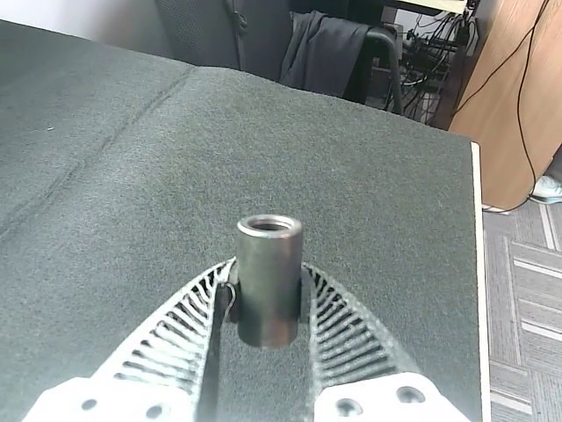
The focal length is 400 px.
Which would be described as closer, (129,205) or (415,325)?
(415,325)

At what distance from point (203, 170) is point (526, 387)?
3.117 feet

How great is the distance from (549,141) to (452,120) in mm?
261

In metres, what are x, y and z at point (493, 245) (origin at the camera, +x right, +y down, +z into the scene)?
(0.644, 0.122, 1.200)

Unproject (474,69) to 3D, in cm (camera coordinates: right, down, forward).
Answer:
(52.9, -36.5, 107.8)

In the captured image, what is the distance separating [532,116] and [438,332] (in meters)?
1.078

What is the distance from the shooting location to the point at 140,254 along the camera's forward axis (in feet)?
0.873

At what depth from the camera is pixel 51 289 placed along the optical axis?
0.796ft

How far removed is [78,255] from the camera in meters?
0.262

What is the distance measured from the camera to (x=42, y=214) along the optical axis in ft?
0.938

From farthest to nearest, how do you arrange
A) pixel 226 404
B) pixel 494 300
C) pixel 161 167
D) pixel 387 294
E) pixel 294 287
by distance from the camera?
pixel 494 300
pixel 161 167
pixel 387 294
pixel 226 404
pixel 294 287

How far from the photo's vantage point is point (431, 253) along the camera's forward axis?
0.974ft

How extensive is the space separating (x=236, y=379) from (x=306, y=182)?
16.9 cm

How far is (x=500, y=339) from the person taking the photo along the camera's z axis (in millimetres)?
980

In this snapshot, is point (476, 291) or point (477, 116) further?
point (477, 116)

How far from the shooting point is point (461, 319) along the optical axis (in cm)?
26.1

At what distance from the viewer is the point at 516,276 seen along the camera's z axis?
1123 mm

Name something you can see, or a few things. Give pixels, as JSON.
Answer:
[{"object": "dark grey cylindrical metal sleeve", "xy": [270, 265]}]
